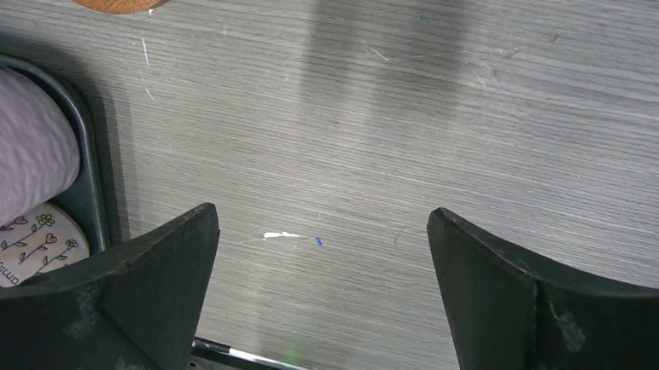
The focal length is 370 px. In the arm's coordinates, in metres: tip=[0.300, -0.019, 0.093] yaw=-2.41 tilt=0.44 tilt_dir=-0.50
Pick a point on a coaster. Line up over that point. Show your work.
Coaster: at (38, 242)
Where the gripper would land: (345, 139)
Error right in the picture ≈ -0.219 m
Error up in the picture ≈ -0.081 m
Picture right, in the arm's axes = (cos(yaw), sin(yaw)) = (cos(-2.41), sin(-2.41)) = (-0.744, -0.668)
Picture up, in the arm's axes = (-sin(yaw), cos(yaw)) = (0.668, -0.744)
Move = error right * picture right + error up * picture up = -0.219 * (-0.744, -0.668) + (-0.081) * (0.668, -0.744) = (0.109, 0.207) m
New position = tip + move = (0.300, -0.019) + (0.109, 0.207) = (0.409, 0.188) m
Length of the move = sqrt(0.109^2 + 0.207^2) = 0.234 m
Lined up already (within 0.02 m)? 0.234 >= 0.02, so no
